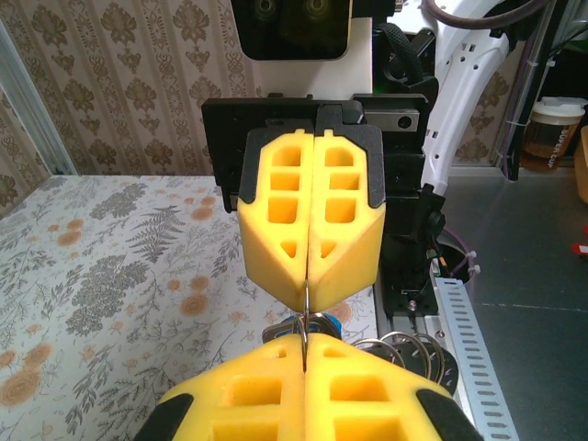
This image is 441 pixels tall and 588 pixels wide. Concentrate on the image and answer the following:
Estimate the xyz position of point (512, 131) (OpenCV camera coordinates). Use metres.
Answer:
(0.419, -0.174, 0.691)

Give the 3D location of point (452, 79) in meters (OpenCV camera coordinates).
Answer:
(0.182, -0.166, 0.415)

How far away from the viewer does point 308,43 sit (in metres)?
0.136

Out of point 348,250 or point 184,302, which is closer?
point 348,250

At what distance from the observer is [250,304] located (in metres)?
0.509

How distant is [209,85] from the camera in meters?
0.725

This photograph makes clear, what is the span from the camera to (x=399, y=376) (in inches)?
2.72

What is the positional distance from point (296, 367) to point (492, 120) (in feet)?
2.587

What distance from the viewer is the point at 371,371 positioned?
0.071 meters

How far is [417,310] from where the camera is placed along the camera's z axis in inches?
18.93

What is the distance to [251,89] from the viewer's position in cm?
72.1

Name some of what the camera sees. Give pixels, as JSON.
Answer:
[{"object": "keyring", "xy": [305, 311]}]

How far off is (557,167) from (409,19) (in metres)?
0.612

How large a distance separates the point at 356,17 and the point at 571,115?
723mm

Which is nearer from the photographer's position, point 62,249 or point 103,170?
point 62,249

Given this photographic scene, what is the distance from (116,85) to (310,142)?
76.3 centimetres

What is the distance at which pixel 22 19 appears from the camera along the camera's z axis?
0.678 metres

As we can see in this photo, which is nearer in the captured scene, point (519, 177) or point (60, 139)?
point (519, 177)
